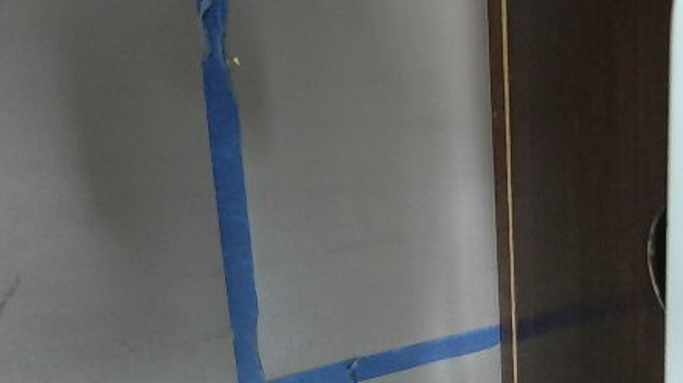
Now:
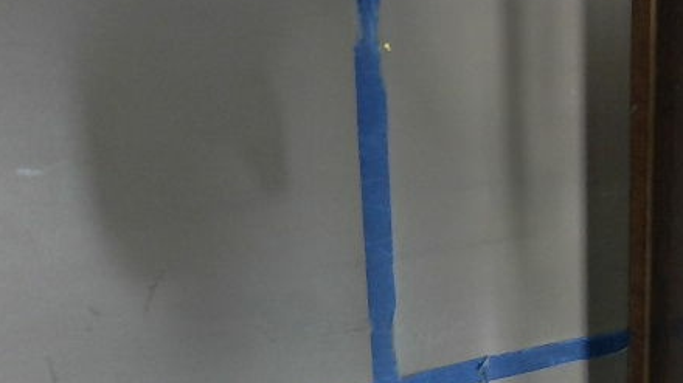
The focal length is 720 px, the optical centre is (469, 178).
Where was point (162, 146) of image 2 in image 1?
[4, 165]
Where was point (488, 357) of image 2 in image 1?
[357, 358]
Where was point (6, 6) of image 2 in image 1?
out of view
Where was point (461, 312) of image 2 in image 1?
[327, 316]
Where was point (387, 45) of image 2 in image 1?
[236, 59]
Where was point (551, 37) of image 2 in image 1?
[407, 48]
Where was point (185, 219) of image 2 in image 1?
[32, 235]
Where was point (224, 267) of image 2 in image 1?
[76, 281]
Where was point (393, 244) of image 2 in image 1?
[253, 252]
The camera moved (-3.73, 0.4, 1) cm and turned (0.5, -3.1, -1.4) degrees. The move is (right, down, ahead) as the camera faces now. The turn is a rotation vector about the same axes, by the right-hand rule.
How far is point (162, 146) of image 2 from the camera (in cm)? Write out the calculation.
Same point in image 1: (4, 165)
Lens distortion: small
With the camera's turn undone = (4, 165) rotated by (-0.5, 3.1, 1.4) degrees = (58, 161)
Disparity in x = 58 − 162 = -104 px
Pixels from centre = 58 − 469 = -411 px
Depth = (focal length × move right − pixels from centre × move ahead) ÷ disparity = (720 × (-3.73) − (-411) × 1) ÷ (-104) = (-2685.6 − (-411)) ÷ (-104) = -2274.6 ÷ (-104) = 21.9 cm
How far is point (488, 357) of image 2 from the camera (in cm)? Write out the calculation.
Same point in image 1: (357, 358)
Lens distortion: small
With the camera's turn undone = (357, 358) rotated by (-0.5, 3.1, 1.4) degrees = (392, 361)
Disparity in x = 392 − 488 = -96 px
Pixels from centre = 392 − 469 = -77 px
Depth = (focal length × move right − pixels from centre × move ahead) ÷ disparity = (720 × (-3.73) − (-77) × 1) ÷ (-96) = (-2685.6 − (-77)) ÷ (-96) = -2608.6 ÷ (-96) = 27.2 cm
